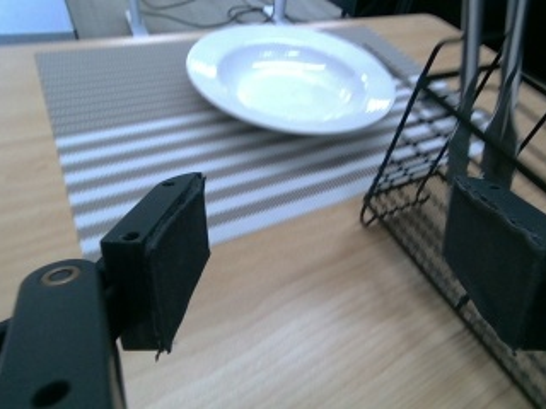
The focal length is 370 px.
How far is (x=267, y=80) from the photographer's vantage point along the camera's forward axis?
1.333 ft

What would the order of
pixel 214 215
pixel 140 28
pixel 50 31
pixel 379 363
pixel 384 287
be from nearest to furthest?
1. pixel 379 363
2. pixel 384 287
3. pixel 214 215
4. pixel 50 31
5. pixel 140 28

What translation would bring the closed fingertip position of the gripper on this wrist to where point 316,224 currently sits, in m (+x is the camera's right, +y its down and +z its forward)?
(0.020, 0.020, 0.176)

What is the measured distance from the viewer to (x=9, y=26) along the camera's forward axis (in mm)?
1529

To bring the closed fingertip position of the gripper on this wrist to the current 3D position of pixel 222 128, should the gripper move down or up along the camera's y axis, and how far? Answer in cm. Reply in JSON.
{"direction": "up", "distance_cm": 6.6}

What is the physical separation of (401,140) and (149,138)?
9.43 inches

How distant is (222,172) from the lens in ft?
1.02

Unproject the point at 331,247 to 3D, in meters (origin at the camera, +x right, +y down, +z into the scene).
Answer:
(0.043, 0.032, 0.268)

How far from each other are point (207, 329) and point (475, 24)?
22.4 centimetres

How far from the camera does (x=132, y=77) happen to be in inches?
15.47

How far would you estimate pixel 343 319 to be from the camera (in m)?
0.23

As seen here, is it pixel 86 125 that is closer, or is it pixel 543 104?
pixel 86 125

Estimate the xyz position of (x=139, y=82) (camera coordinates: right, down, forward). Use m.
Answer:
(-0.135, -0.124, 0.388)

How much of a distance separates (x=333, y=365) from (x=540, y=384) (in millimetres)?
128

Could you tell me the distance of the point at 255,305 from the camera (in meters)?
0.23

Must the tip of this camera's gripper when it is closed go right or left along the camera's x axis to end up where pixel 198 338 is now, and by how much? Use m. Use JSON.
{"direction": "left", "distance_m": 0.056}

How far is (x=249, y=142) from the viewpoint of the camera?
1.122 ft

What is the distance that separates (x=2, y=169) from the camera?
29.2 centimetres

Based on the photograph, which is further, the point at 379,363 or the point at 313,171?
the point at 313,171

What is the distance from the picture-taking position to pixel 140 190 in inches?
11.44

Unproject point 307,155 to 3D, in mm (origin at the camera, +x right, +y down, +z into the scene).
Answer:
(32, -44, 336)

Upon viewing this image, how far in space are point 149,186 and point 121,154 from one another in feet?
0.15

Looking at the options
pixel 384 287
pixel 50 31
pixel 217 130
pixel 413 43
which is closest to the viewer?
pixel 384 287

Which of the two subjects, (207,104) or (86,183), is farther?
(207,104)

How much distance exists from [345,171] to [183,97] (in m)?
0.18

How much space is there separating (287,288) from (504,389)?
0.14 meters

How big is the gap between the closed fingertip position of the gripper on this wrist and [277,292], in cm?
14.8
